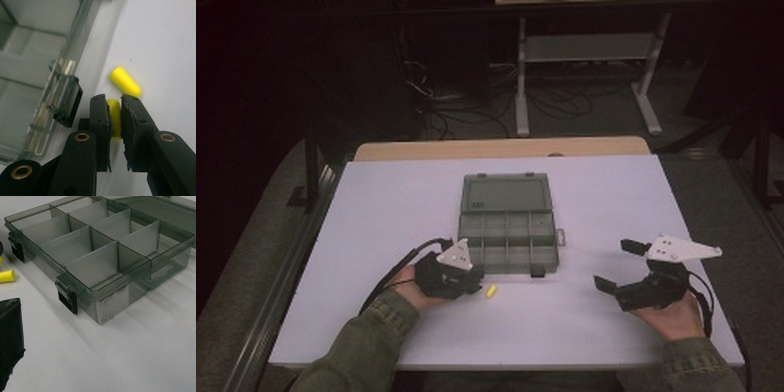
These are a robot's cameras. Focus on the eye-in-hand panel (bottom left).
The direct distance between the organizer box at pixel [102, 250] and pixel [123, 264] works out to 2.9 centimetres.
The z-distance from the camera to the organizer box at pixel [102, 250] is 23.1 centimetres.
Pixel [143, 229] and pixel [164, 228] are 2.8 centimetres apart.
